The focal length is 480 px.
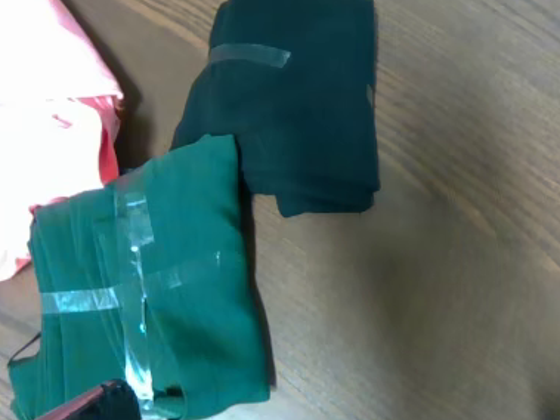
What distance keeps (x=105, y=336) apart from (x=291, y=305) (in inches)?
4.66

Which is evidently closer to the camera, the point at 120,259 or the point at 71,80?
the point at 120,259

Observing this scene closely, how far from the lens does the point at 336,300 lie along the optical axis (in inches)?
13.40

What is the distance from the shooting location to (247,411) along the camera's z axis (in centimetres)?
31.9

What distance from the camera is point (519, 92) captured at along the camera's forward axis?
392mm

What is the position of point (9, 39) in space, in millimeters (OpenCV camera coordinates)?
(-184, -117, 368)

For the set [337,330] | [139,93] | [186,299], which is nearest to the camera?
[186,299]

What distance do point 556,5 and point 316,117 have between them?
0.900ft

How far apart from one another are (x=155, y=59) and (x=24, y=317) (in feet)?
0.70

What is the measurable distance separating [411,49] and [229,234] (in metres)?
0.23

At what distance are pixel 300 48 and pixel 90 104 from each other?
0.491ft

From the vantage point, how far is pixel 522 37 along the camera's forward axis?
1.343 feet

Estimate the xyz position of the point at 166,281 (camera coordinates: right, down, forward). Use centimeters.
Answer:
(-6.8, 4.4, 30.6)

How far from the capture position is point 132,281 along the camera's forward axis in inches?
11.96

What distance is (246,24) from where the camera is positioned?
0.36m

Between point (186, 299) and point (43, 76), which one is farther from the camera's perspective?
point (43, 76)

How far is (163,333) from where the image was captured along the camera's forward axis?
0.976ft

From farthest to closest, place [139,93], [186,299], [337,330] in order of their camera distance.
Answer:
[139,93] → [337,330] → [186,299]

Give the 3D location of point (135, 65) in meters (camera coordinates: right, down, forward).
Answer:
(-0.112, -0.113, 0.405)

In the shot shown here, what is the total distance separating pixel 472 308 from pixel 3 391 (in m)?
0.32

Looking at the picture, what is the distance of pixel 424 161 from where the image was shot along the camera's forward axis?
0.37 m

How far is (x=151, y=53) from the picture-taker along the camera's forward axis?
0.41 m

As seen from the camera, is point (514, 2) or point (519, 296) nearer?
point (519, 296)
